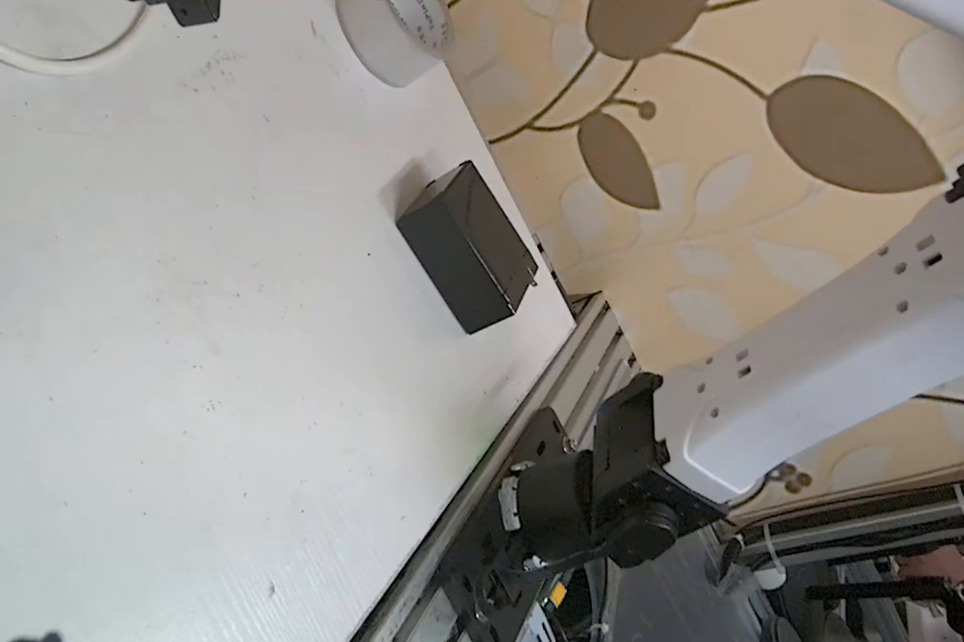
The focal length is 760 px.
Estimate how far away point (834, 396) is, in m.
0.37
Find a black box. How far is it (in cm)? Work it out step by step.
Pixel: (480, 265)
Edge pixels: (428, 185), (512, 313)
Span in the image = √((512 − 428)² + (313 − 185)²) = 153 px
Physical span ≈ 10.6 cm
Depth = focal length × physical span ÷ span in the image = 760 × 10.6 ÷ 153 = 52.7 cm
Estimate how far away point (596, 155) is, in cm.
75.5
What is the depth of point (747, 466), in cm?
40.8
